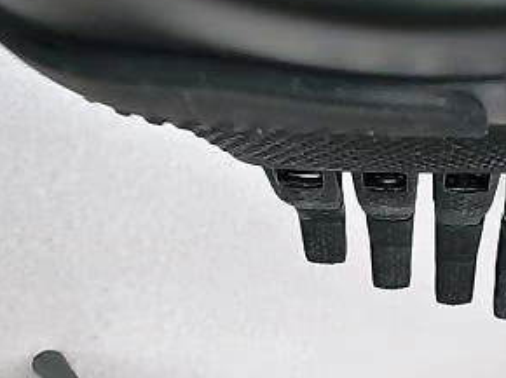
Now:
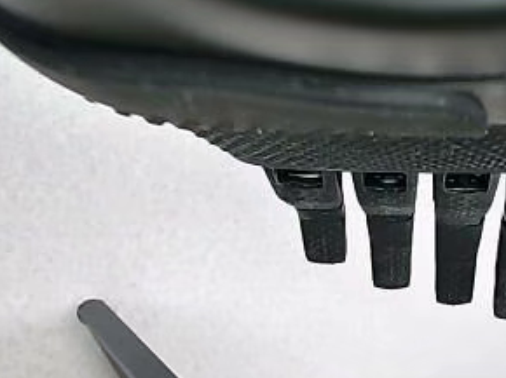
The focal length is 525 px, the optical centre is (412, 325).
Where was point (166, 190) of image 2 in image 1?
[142, 247]
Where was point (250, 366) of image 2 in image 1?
out of view
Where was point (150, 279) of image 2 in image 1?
[115, 332]
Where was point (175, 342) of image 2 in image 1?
out of view
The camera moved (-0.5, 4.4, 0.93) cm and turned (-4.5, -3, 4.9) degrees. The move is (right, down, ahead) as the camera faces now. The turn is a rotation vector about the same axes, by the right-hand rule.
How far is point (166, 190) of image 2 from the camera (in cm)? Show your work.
Match in image 1: (142, 247)
Lens distortion: small
With the camera's turn undone = (142, 247) rotated by (4.5, 3, -4.9) degrees = (165, 229)
Disparity in y = 229 − 190 = 39 px
Pixels from centre = 229 − 325 = -96 px
Depth = (focal length × move down − pixels from centre × move ahead) ÷ disparity = (525 × 4.4 − (-96) × 0.93) ÷ 39 = (2310 − (-89.28)) ÷ 39 = 2399.28 ÷ 39 = 61.5 cm
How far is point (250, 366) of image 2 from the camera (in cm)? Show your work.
Match in image 1: out of view, so can't triangulate
Depth by eye ≈ 78.8 cm
